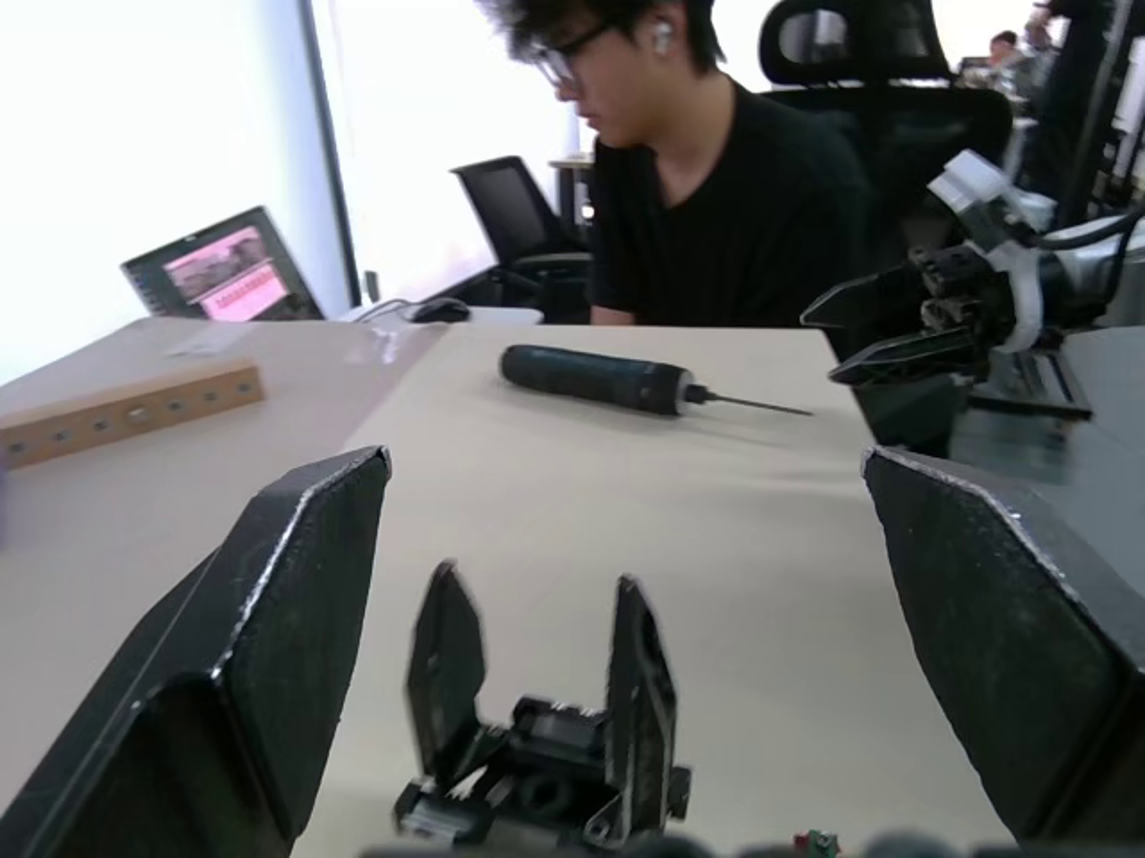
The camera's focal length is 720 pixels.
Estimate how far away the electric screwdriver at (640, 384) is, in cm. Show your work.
Actual span ≈ 25.7 cm
Edge pixels: (502, 362), (809, 413)
Apparent span = √((809 - 502)² + (413 - 362)²) = 311 px
Distance from the camera = focal length × actual span / apparent span = 720 × 25.7 / 311 = 59.5 cm
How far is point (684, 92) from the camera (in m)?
0.818
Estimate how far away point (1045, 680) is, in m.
0.066
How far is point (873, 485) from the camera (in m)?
0.096
